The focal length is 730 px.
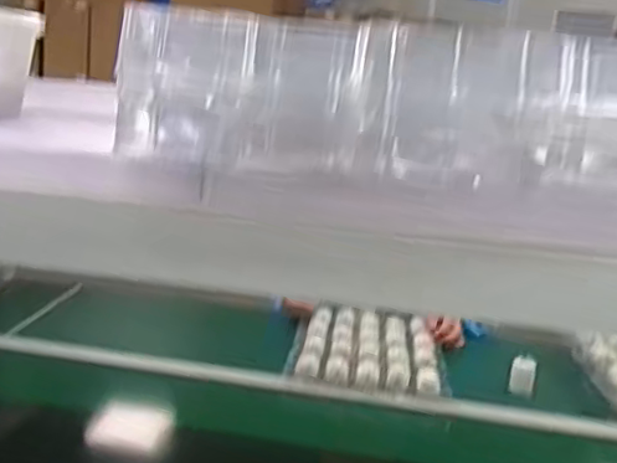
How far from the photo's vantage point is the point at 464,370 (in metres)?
1.575

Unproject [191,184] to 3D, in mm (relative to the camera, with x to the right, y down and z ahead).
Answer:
(-54, -22, 336)

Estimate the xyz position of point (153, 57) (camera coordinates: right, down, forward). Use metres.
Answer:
(-0.067, -0.076, 0.312)

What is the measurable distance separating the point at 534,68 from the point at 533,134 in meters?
0.026

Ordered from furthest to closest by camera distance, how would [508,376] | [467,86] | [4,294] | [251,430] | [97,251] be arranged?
[251,430], [4,294], [508,376], [97,251], [467,86]

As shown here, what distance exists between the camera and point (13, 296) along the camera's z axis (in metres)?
1.723

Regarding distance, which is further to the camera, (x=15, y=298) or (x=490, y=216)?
(x=15, y=298)

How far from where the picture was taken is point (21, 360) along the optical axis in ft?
5.075

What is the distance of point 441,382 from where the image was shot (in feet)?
4.548

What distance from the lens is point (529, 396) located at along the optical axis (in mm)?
1447

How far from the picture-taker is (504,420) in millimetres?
1371

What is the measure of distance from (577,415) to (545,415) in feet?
0.238

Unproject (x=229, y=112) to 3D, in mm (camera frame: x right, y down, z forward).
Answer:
(-34, -50, 308)

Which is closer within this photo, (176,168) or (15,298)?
(176,168)

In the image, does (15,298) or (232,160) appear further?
(15,298)

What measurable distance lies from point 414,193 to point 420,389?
1091mm

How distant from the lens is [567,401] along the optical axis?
4.742ft

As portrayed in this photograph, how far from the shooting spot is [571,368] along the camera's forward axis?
1489mm

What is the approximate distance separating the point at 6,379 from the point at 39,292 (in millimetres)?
286

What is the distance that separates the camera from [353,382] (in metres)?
1.369

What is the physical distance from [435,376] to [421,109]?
3.783 ft

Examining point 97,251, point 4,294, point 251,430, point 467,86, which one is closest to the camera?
point 467,86

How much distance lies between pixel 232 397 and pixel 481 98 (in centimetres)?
184.8
